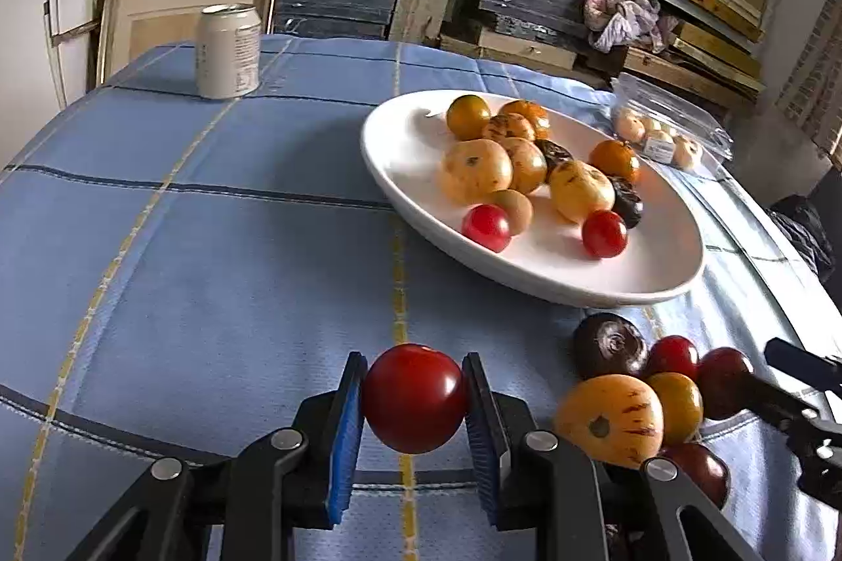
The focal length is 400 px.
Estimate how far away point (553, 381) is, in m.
0.18
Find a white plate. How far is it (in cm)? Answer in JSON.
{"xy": [407, 139], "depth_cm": 29.5}
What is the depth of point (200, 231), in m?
0.21
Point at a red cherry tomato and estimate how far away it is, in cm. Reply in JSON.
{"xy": [414, 396], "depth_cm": 10.4}
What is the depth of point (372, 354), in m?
0.17
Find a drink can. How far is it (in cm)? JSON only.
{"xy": [229, 30], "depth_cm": 28.5}
